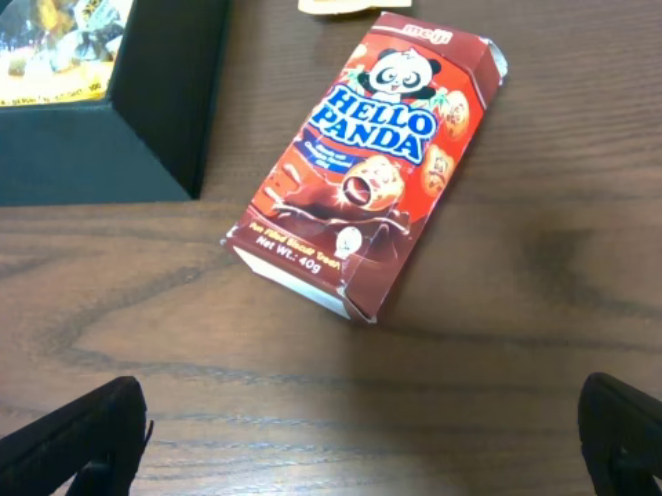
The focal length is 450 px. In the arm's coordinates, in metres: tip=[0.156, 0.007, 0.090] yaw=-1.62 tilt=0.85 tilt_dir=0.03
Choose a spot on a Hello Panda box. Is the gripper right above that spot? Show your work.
Hello Panda box: pixel (326, 232)
Going straight down, the gripper lands at: (376, 427)
Error right in the picture ≈ -0.017 m
Error up in the picture ≈ 0.070 m
Picture right, in the arm's axes = (cos(yaw), sin(yaw)) = (cos(-1.62), sin(-1.62)) = (-0.049, -0.999)
Picture up, in the arm's axes = (-sin(yaw), cos(yaw)) = (0.999, -0.049)
Move = error right · picture right + error up · picture up = -0.017 · (-0.049, -0.999) + 0.070 · (0.999, -0.049) = (0.071, 0.014) m
Target = tip + move = (0.156, 0.007) + (0.071, 0.014) = (0.227, 0.021) m
Distance to move = √(0.071² + 0.014²) = 0.072 m
Lined up (within 0.02 m)? 0.072 ≥ 0.02, so no
